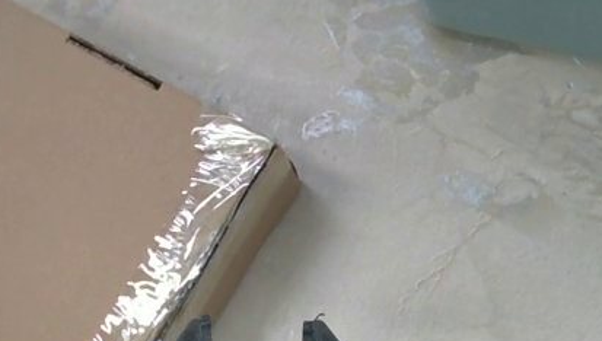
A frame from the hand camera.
Out of point (254, 32) and point (481, 335), which is closer in? Answer in a sentence.
Answer:
Point (481, 335) is nearer.
For this photo, is point (591, 28) or point (392, 110) closer to the camera? Answer in a sentence.
Answer:
Point (591, 28) is nearer the lens.
What's the range from the camera to point (518, 26)? Tell me briefly.
Answer:
About 297 millimetres.
I want to know how far point (155, 15) is from the camera. Answer in a sentence.
Answer:
Point (155, 15) sits about 375 millimetres away.
